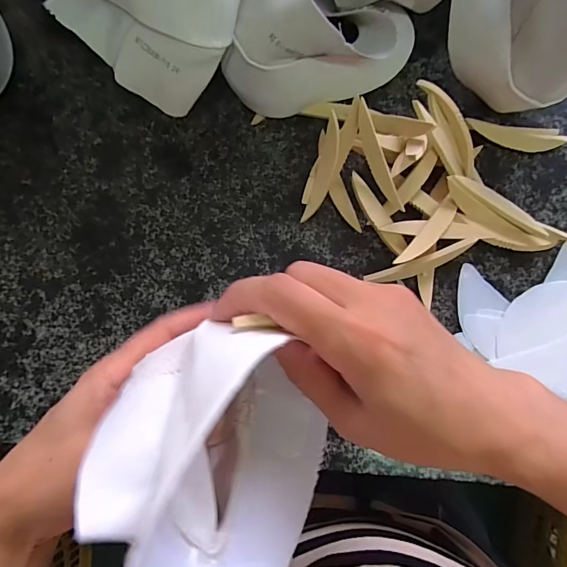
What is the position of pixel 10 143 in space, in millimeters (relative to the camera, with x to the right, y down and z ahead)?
(-214, -109, 324)

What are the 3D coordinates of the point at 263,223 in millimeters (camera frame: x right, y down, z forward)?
(-15, -46, 320)

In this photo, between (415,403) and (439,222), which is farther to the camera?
(439,222)

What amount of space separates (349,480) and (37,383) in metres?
0.267

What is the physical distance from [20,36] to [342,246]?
1.019 ft

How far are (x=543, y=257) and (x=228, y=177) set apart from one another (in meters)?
0.250

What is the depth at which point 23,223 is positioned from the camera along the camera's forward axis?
1.037 ft

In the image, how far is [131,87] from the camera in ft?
0.852

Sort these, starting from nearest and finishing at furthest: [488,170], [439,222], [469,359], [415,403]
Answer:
1. [415,403]
2. [469,359]
3. [439,222]
4. [488,170]

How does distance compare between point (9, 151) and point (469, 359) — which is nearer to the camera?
point (469, 359)

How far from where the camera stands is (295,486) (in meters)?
0.223

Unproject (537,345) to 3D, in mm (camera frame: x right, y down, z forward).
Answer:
(183, 45, 299)

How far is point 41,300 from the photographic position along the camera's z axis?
0.308 m

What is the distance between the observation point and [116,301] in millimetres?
309

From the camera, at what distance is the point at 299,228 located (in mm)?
319

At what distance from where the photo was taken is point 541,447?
7.12 inches

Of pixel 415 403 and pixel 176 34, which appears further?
pixel 176 34

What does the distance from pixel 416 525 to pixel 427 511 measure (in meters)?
0.017

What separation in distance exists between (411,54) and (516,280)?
0.649ft

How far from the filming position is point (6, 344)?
11.91 inches

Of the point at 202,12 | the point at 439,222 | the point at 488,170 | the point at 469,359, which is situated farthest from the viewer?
the point at 488,170

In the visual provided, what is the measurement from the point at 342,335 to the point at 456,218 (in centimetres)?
17.8

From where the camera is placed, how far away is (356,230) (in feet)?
1.039
